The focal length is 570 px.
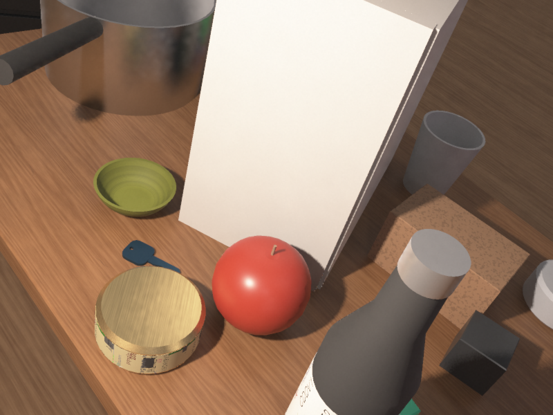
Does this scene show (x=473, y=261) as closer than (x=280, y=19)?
No

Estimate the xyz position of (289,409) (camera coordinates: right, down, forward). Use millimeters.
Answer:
(9, 134, 378)

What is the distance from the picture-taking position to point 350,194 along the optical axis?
0.461m

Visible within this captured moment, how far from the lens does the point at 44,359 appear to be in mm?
1080

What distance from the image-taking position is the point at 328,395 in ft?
1.058

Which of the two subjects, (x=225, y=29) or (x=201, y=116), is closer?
(x=225, y=29)

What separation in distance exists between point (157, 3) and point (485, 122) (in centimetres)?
173.1

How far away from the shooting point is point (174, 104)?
0.692m

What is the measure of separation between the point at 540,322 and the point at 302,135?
1.094 feet

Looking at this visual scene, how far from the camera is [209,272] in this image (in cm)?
52.7

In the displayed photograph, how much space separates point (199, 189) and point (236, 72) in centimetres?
13.0

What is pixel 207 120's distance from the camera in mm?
481

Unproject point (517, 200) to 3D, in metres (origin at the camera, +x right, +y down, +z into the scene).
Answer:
(0.788, -0.024, 1.860)

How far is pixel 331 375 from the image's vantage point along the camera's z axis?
315mm

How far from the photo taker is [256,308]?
441 millimetres

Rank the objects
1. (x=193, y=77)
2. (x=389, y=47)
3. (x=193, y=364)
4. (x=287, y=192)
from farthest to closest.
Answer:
(x=193, y=77)
(x=287, y=192)
(x=193, y=364)
(x=389, y=47)

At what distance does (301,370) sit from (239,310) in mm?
80
